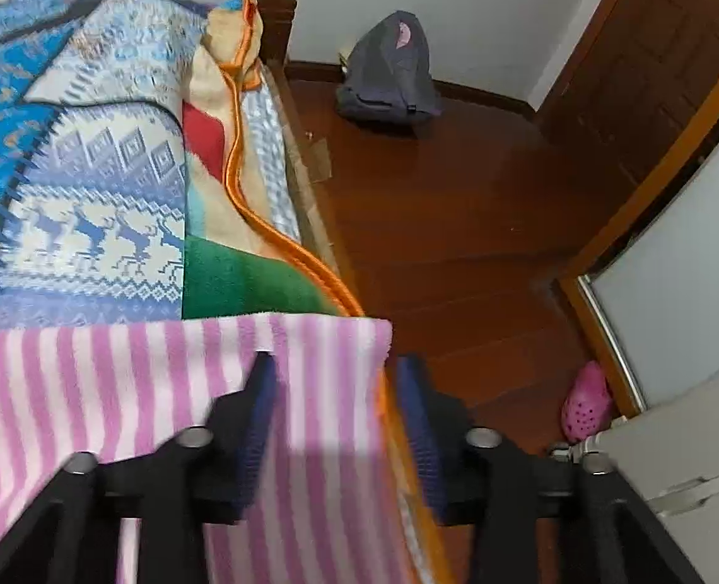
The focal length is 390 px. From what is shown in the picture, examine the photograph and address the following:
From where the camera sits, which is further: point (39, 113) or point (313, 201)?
point (313, 201)

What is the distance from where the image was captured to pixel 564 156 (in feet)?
4.98

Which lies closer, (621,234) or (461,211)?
(621,234)

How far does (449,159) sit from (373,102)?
1.059ft

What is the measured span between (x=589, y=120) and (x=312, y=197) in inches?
60.52

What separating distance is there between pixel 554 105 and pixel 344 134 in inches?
43.72

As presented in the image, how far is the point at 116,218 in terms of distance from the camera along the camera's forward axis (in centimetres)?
14.3

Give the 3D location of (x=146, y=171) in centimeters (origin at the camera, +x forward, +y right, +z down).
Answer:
(16.2, -10.3, -5.7)

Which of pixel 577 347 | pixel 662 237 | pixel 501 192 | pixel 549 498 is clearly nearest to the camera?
pixel 549 498

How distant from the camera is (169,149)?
0.18 m

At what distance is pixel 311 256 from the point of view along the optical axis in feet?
0.71

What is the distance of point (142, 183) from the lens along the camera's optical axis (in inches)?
6.22

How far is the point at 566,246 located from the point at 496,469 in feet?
4.30

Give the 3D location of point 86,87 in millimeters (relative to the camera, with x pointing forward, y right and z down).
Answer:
(172, -168, -126)

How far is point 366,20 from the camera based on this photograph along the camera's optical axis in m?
1.15

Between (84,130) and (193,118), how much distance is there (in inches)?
4.23

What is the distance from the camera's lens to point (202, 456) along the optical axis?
6.9cm

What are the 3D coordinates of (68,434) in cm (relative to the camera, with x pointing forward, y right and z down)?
(10.0, -9.8, 5.1)

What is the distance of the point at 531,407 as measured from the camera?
0.80 m

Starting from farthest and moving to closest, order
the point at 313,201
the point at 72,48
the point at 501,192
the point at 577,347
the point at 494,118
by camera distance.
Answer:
1. the point at 494,118
2. the point at 501,192
3. the point at 577,347
4. the point at 313,201
5. the point at 72,48

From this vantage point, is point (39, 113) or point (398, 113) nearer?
point (39, 113)

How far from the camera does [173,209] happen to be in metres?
0.16

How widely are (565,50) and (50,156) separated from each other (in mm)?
1962
